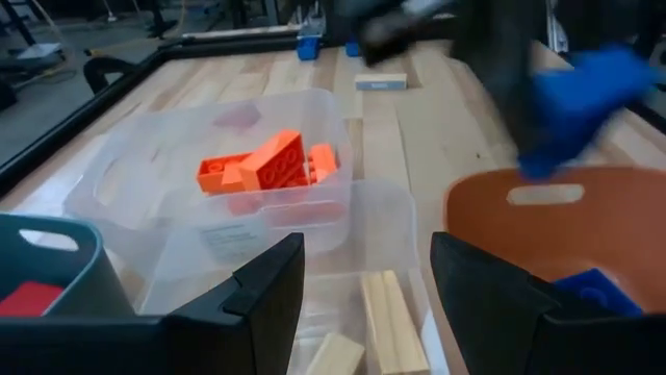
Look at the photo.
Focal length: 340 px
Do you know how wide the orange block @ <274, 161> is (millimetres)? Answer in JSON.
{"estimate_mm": 36}
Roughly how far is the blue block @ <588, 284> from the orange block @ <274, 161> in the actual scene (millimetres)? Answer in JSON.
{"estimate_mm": 233}
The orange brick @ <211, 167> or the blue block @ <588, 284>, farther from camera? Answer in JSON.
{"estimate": "orange brick"}
